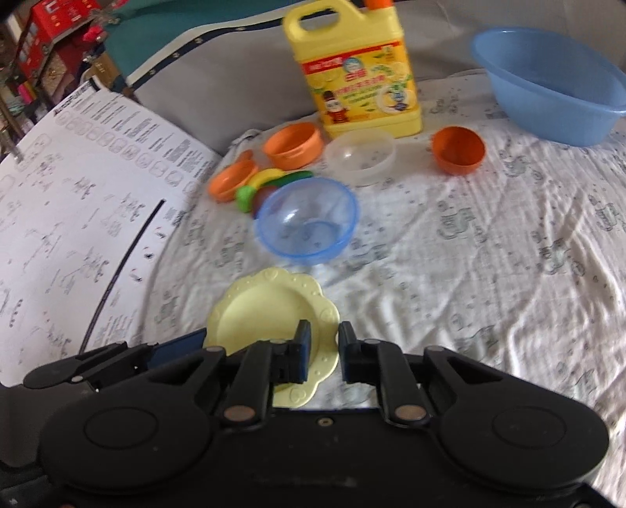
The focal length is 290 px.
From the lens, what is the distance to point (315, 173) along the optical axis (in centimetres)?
39.4

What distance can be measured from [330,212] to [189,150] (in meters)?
0.460

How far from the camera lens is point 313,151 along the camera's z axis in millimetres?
412

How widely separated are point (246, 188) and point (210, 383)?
0.357 meters

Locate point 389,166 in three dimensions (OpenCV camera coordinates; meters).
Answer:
(0.076, -0.107, 0.323)

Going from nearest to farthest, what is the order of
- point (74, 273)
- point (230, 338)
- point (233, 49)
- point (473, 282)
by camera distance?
point (230, 338)
point (473, 282)
point (74, 273)
point (233, 49)

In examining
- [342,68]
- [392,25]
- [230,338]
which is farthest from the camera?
[342,68]

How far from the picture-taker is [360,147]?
0.366 m

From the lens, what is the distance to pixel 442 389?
0.222ft

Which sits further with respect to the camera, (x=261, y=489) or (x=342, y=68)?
(x=342, y=68)

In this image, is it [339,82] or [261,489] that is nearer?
[261,489]

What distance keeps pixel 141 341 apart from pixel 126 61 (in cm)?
65.5

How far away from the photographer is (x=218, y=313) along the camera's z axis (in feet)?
0.580

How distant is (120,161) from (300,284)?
1.798 ft

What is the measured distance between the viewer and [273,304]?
0.174 m

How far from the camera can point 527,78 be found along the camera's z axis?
343mm

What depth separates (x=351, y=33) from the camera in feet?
0.899

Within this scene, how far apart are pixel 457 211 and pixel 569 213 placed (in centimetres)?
13.1

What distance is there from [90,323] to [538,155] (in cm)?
68.2

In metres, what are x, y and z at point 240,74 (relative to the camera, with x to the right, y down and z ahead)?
(-0.167, -0.367, 0.480)

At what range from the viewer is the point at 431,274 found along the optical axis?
25.0 centimetres

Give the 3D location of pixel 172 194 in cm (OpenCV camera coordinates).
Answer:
(-30.6, -12.7, 51.8)

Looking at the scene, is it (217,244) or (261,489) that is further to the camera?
(217,244)
